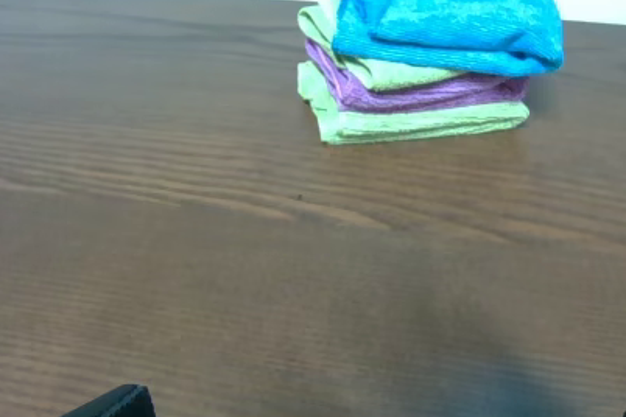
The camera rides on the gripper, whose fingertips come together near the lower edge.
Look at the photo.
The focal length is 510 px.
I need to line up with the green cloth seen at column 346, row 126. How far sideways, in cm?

For the green cloth seen at column 346, row 126: 2.6 centimetres left.

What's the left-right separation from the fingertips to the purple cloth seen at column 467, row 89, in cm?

Estimate: 6.0 centimetres right.

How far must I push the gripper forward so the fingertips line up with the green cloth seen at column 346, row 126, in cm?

About 28.4 centimetres along the axis.

